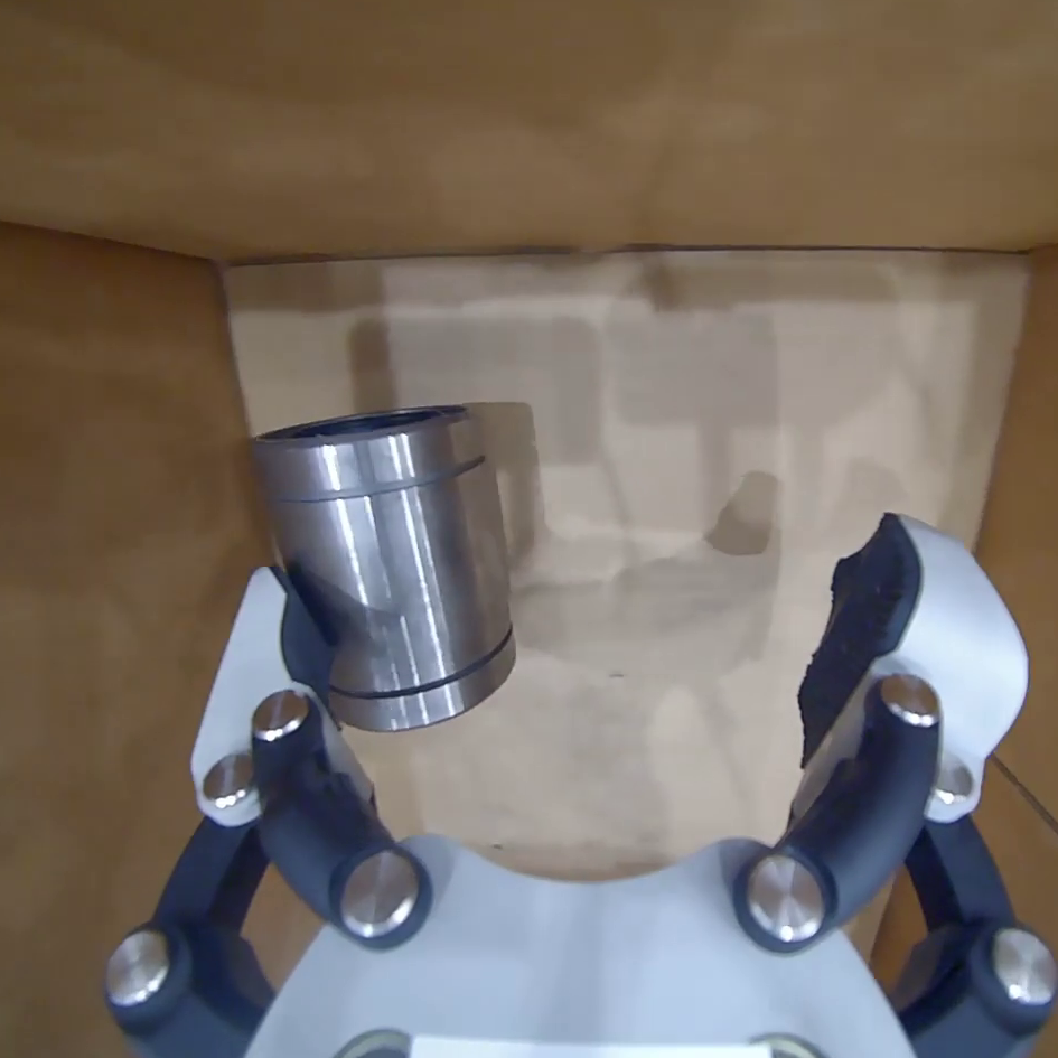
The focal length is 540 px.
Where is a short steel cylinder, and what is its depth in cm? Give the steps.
Position in the image: (383, 569)
Endpoints: (308, 589), (506, 540)
Apparent size = sqrt((506 - 308)^2 + (589 - 540)^2) = 204 px
Physical size: about 4.1 cm
Depth = focal length * physical size / apparent size = 540 * 4.1 / 204 = 10.9 cm
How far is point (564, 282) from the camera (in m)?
0.14
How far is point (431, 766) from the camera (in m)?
0.19
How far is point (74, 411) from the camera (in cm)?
10.8
